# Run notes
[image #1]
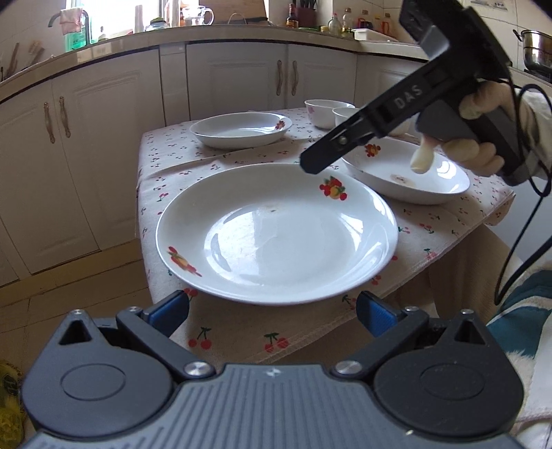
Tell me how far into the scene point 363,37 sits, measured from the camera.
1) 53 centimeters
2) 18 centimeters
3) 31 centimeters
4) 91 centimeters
4) 91 centimeters
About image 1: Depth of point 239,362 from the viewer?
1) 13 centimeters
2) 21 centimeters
1) 13 centimeters
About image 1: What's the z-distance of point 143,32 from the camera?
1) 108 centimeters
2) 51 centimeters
2) 51 centimeters
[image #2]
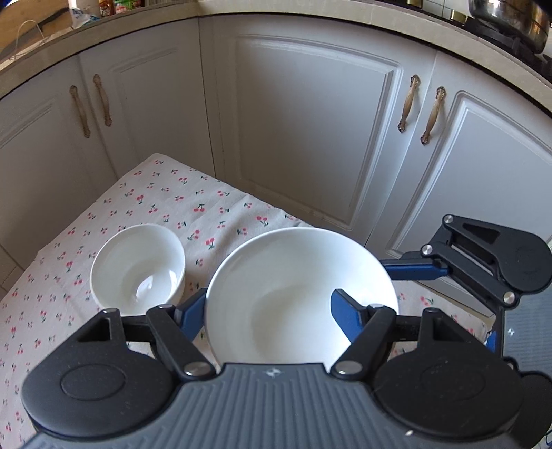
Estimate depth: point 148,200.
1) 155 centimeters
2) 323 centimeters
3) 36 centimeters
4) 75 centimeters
3) 36 centimeters
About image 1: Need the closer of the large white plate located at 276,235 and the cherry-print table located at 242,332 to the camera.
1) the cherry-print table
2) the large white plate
1) the cherry-print table
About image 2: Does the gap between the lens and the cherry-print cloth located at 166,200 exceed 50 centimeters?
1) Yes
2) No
2) No
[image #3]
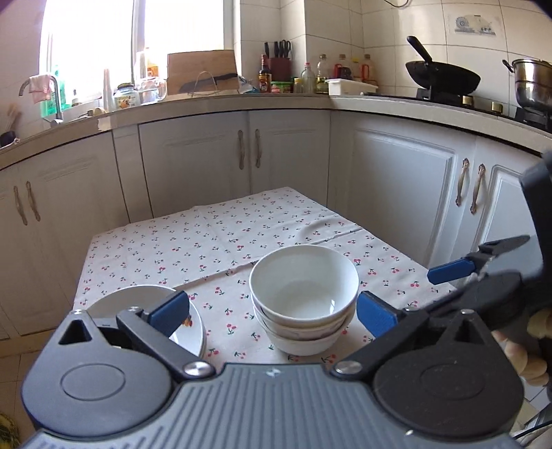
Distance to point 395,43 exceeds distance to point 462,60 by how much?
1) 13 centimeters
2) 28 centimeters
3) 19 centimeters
2) 28 centimeters
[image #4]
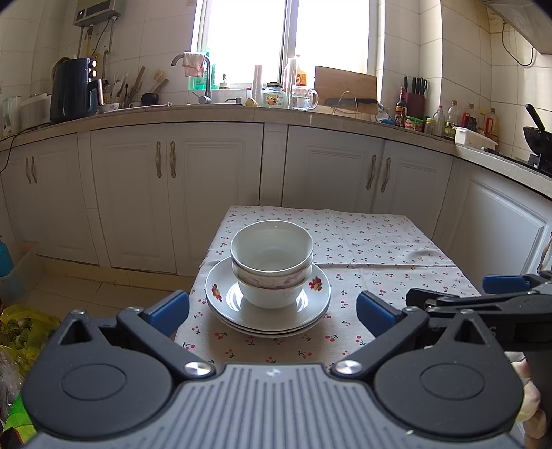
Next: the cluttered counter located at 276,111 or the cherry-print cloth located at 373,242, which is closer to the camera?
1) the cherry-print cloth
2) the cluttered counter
1) the cherry-print cloth
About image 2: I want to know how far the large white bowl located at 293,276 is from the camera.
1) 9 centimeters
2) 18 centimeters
2) 18 centimeters
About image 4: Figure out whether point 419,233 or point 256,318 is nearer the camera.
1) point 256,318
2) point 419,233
1) point 256,318
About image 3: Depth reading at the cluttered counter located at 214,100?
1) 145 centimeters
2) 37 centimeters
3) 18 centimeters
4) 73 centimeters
4) 73 centimeters
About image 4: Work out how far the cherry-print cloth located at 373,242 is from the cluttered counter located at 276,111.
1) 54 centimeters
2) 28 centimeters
1) 54 centimeters
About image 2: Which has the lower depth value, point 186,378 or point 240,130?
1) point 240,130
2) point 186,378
2) point 186,378
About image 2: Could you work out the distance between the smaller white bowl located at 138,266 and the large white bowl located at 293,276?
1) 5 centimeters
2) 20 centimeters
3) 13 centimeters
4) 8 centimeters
2) 20 centimeters
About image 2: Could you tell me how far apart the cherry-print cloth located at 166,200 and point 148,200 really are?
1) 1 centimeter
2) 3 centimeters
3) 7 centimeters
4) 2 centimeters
2) 3 centimeters
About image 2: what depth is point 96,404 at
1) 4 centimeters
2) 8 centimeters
1) 4 centimeters
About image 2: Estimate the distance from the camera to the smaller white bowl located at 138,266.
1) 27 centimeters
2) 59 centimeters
1) 27 centimeters
